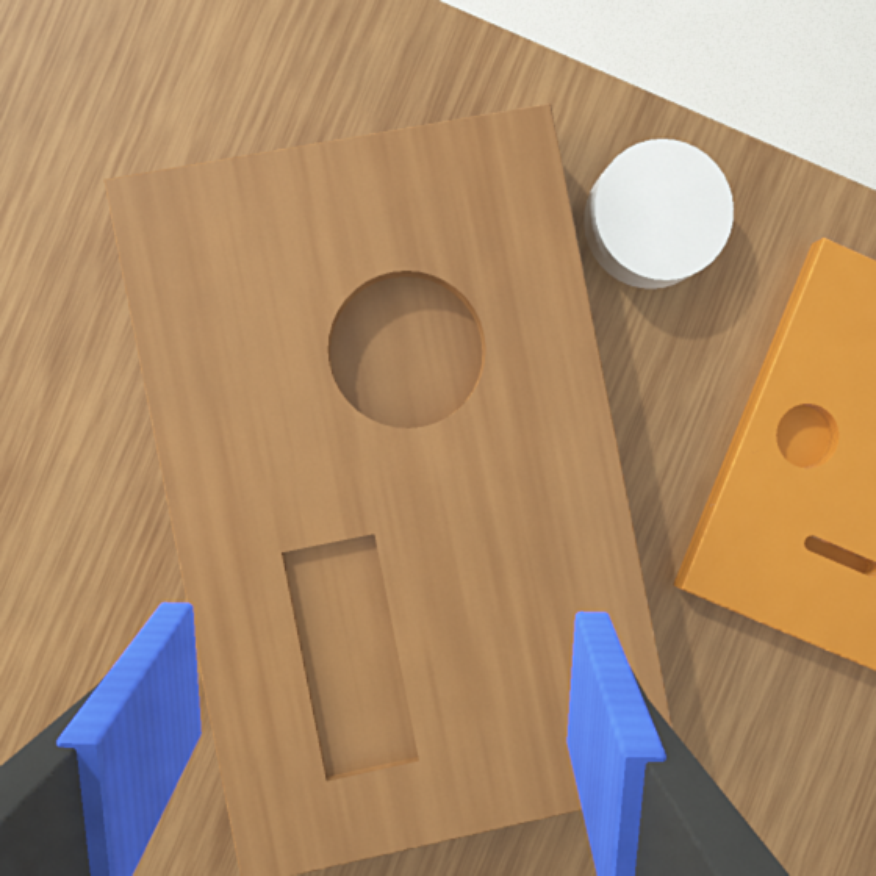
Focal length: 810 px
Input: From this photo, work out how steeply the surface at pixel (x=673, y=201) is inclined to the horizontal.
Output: 0°.
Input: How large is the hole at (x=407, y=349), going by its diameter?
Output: 49 mm.
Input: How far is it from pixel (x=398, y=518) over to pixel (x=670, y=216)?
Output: 133 mm.
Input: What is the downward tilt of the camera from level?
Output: 86°.
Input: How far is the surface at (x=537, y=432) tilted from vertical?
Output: 90°.
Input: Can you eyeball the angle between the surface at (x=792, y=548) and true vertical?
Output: 90°.
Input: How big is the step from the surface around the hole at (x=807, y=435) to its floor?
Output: 7 mm.
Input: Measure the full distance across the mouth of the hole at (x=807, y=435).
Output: 22 mm.
